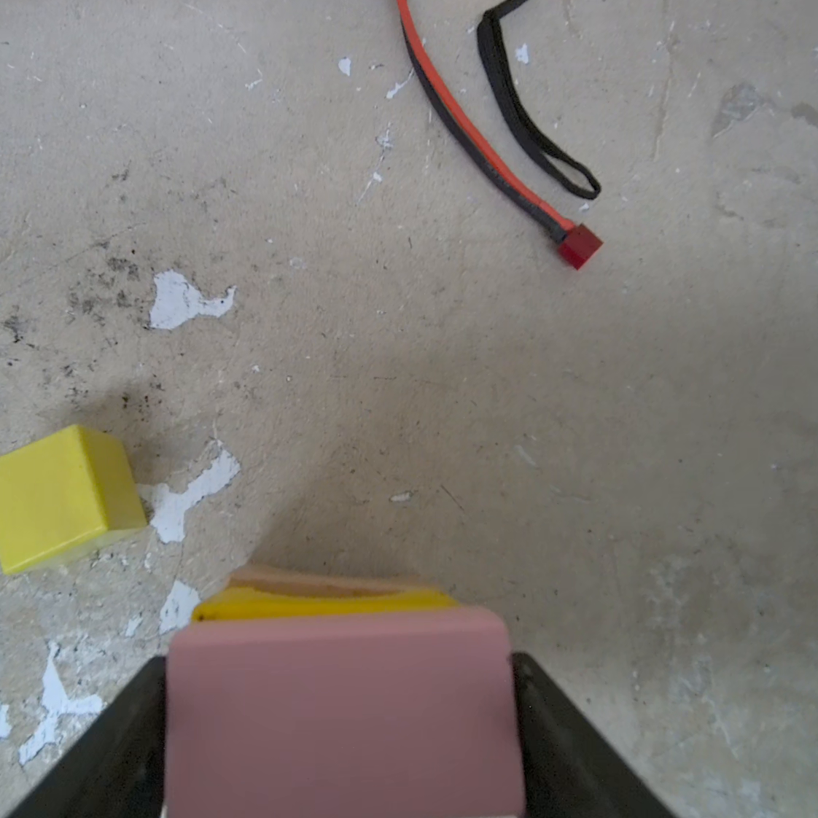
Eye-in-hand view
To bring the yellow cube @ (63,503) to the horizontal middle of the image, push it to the right.
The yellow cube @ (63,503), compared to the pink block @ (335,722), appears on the left side in the image.
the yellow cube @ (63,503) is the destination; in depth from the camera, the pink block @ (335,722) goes farther
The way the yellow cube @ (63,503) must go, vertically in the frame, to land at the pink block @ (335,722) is down.
